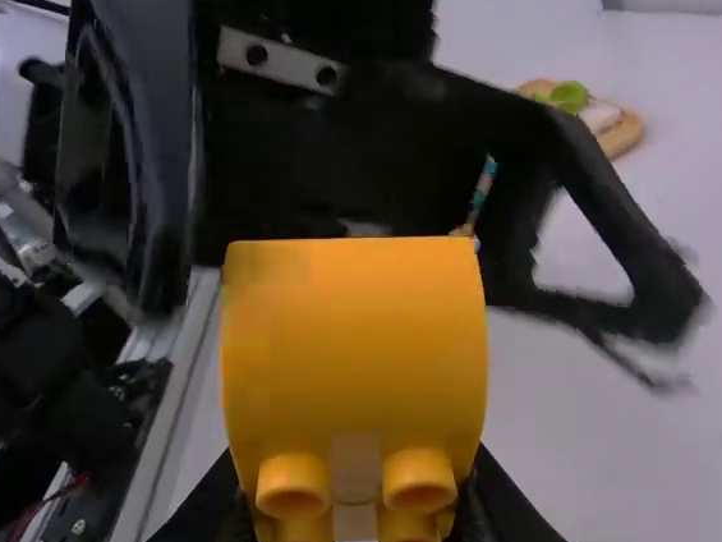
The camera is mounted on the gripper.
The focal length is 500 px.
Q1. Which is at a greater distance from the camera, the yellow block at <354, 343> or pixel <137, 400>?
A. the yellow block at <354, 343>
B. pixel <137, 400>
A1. B. pixel <137, 400>

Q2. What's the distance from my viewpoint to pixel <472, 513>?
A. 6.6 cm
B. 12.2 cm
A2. A. 6.6 cm

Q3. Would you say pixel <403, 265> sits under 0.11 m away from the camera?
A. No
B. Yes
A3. B. Yes

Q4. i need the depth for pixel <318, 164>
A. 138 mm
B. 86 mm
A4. A. 138 mm

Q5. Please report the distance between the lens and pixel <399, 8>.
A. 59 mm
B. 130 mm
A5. B. 130 mm

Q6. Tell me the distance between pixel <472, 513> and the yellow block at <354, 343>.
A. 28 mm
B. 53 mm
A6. A. 28 mm

